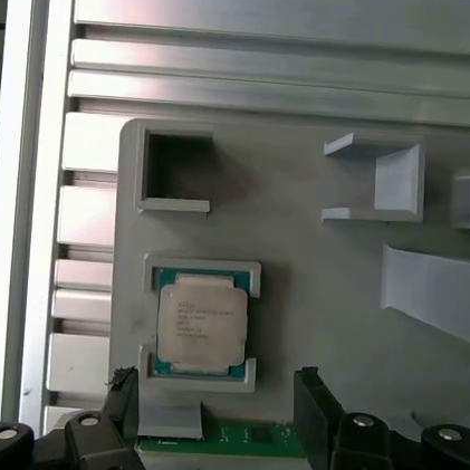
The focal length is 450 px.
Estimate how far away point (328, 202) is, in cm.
23.3
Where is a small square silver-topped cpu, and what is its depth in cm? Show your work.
Location: (202, 308)
Edge pixels: (200, 372), (204, 276)
Apparent size = sqrt((204 - 200)^2 + (372 - 276)^2) = 96 px
Physical size ≈ 4.8 cm
Depth = focal length * physical size / apparent size = 450 * 4.8 / 96 = 22.5 cm
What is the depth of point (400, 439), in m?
0.110
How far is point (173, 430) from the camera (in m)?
0.208
